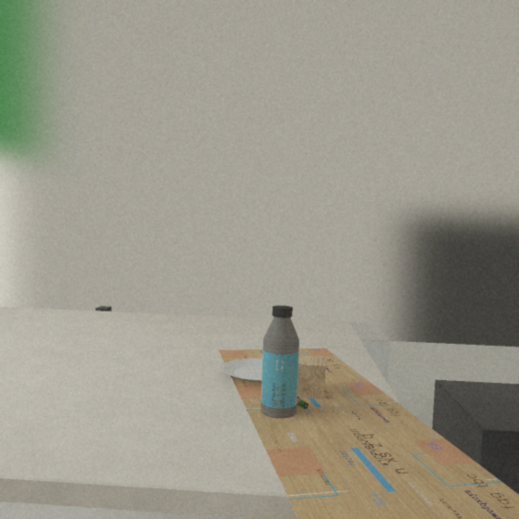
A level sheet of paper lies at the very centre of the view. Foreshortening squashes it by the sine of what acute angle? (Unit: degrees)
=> 4
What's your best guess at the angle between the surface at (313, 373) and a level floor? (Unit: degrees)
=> 90
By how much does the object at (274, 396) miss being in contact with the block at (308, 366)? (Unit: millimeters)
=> 44
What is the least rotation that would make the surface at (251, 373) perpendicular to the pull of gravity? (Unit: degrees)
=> 1
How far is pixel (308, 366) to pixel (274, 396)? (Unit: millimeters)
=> 107
